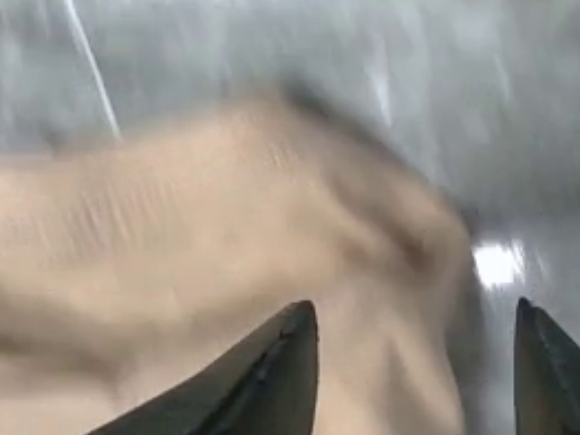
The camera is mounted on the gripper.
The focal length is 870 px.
camera to pixel x=243, y=246 distance pls
Options: 39.9 cm | 19.7 cm
Answer: 19.7 cm
Straight-line distance, pixel x=234, y=259 to pixel x=431, y=168?
Options: 5.1 cm | 9.6 cm
Answer: 5.1 cm
What's the distance to pixel x=122, y=425 from the camera position?
Options: 15.0 cm | 4.0 cm | 9.7 cm | 6.2 cm
Answer: 9.7 cm
At what distance from the camera does pixel x=195, y=102 appear?
Options: 19.3 cm | 10.0 cm
Answer: 19.3 cm
please estimate depth for pixel x=431, y=168
Options: 17.6 cm | 9.3 cm
Answer: 17.6 cm
